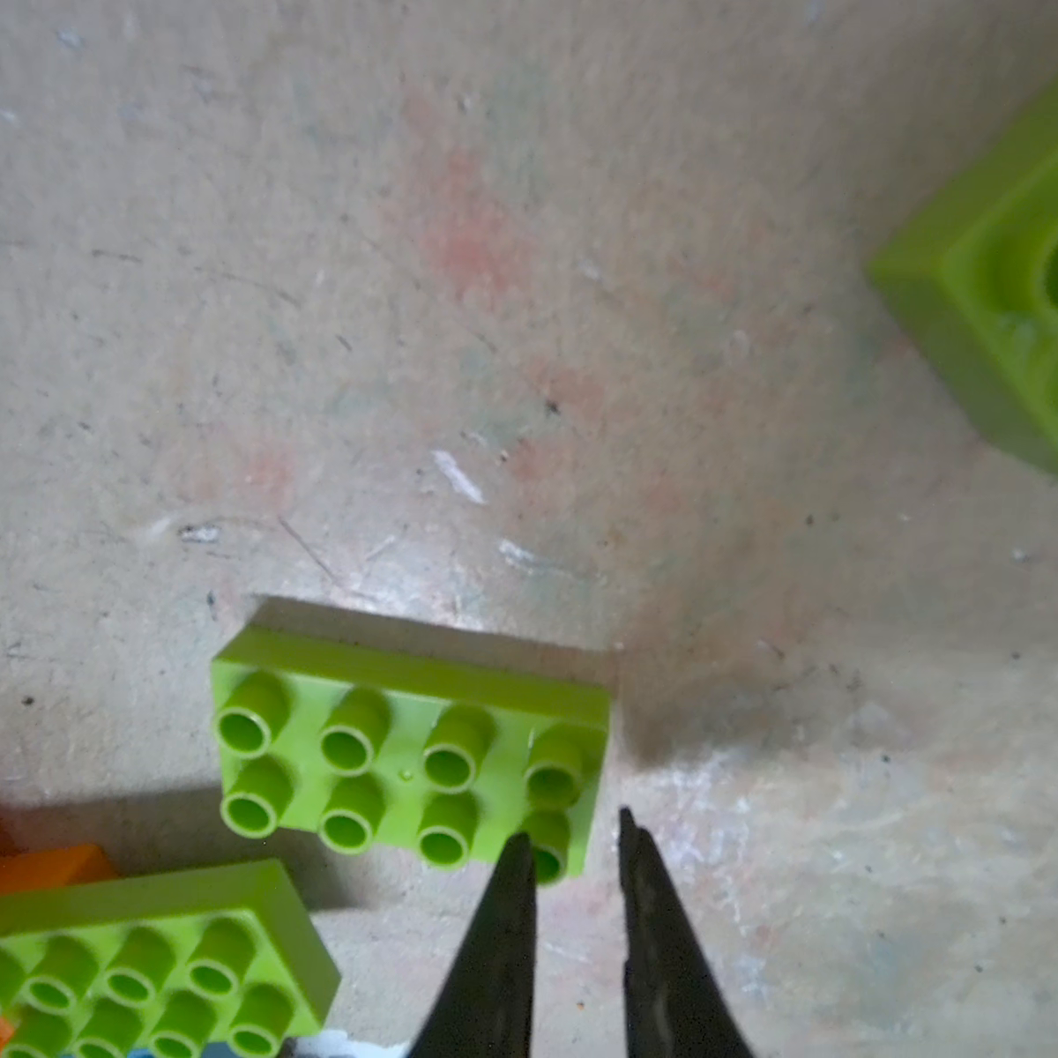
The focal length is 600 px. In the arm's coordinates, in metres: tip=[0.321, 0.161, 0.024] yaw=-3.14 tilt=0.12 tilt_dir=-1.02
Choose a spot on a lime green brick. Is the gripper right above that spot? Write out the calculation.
Lime green brick: pixel (376, 747)
Where the gripper would land: (579, 847)
Offset right in the picture: about -0.031 m
Offset up in the picture: about 0.019 m
Picture right, in the arm's axes = (cos(yaw), sin(yaw)) = (cos(-3.14), sin(-3.14)) = (-1.000, -0.002)
Picture up, in the arm's axes = (-sin(yaw), cos(yaw)) = (0.002, -1.000)
Move = offset right * picture right + offset up * picture up = -0.031 * (-1.000, -0.002) + 0.019 * (0.002, -1.000) = (0.031, -0.019) m
New position = tip + move = (0.321, 0.161) + (0.031, -0.019) = (0.352, 0.142) m
Distance to move = sqrt(0.031^2 + (-0.019)^2) = 0.036 m
Lined up (within 0.02 m)? 0.036 >= 0.02, so no
